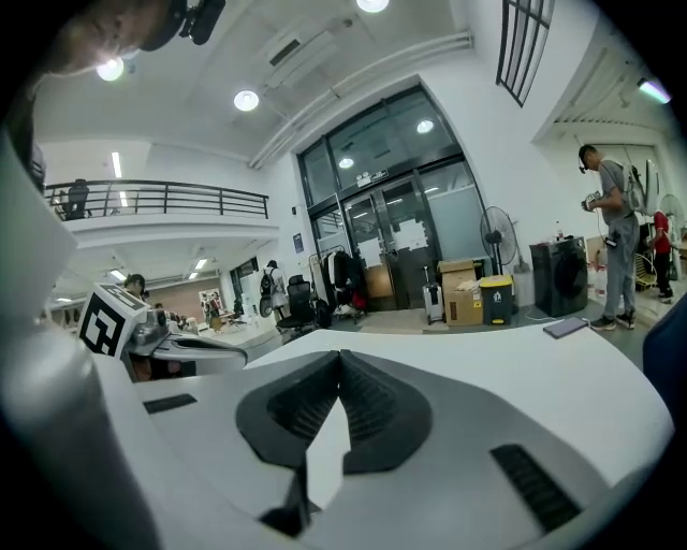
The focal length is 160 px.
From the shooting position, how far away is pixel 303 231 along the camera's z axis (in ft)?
12.35

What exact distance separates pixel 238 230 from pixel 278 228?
43.60 inches

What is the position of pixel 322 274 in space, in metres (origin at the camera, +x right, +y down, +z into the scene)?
(-0.461, 0.071, 3.881)

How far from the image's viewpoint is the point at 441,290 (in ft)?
6.61

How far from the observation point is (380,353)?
522mm

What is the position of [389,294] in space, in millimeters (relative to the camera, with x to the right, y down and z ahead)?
(961, 474, 3194)

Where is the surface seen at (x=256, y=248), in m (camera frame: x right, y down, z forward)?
(-2.822, -0.753, 4.957)

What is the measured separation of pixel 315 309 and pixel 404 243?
2241 mm

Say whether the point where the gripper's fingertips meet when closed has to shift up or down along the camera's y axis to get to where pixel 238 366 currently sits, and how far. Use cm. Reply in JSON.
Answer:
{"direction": "down", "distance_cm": 5.4}

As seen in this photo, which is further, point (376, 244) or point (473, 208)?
point (376, 244)

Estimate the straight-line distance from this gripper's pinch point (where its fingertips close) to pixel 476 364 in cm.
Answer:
45.0

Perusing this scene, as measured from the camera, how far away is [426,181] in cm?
253.7

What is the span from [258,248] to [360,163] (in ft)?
12.82

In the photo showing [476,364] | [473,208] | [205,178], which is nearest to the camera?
[476,364]

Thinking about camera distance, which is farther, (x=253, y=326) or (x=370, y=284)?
(x=253, y=326)

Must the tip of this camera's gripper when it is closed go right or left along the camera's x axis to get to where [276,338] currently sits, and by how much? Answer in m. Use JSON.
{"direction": "left", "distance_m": 1.392}

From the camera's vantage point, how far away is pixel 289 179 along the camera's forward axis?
12.650 feet

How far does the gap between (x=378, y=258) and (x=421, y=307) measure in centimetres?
127.9

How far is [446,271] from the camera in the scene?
2141mm

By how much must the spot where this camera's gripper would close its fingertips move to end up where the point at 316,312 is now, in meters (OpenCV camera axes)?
(-0.512, 0.770, 3.107)

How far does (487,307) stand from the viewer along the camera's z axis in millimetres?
1531

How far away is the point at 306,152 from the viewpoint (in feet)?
12.83

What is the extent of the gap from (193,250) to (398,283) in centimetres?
527.8

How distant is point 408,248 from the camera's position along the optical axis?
2864 mm

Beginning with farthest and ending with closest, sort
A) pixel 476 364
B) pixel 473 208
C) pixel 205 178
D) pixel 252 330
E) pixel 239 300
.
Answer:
pixel 239 300 > pixel 252 330 > pixel 205 178 > pixel 473 208 > pixel 476 364

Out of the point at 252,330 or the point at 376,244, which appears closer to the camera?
the point at 376,244

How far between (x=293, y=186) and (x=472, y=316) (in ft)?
14.82
